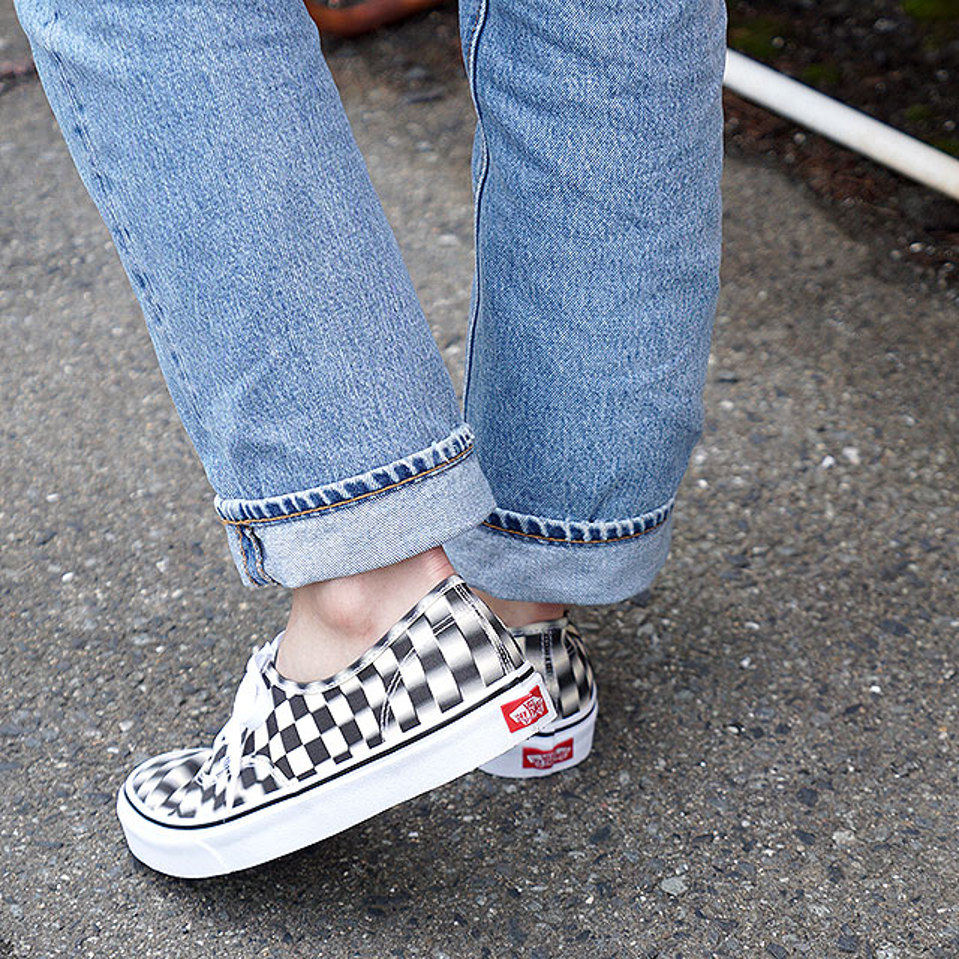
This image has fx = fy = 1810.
[INFO] the white rubber sole at (345, 788) distance from lens: 42.4 inches
[INFO] the checkerboard sneaker at (339, 740) distance from lens: 42.2 inches
[INFO] the denim frayed cuff at (358, 519) distance from lens: 39.7 inches
[INFO] the spot at pixel (286, 309) distance from lens: 38.6 inches
[INFO] the spot at pixel (0, 709) distance from lens: 52.3 inches
[INFO] the spot at pixel (526, 221) distance from lens: 42.5 inches
[INFO] depth of the spot at pixel (206, 570): 57.8 inches
[INFO] spatial distance the spot at pixel (526, 221) to the denim frayed cuff at (358, 519): 8.4 inches
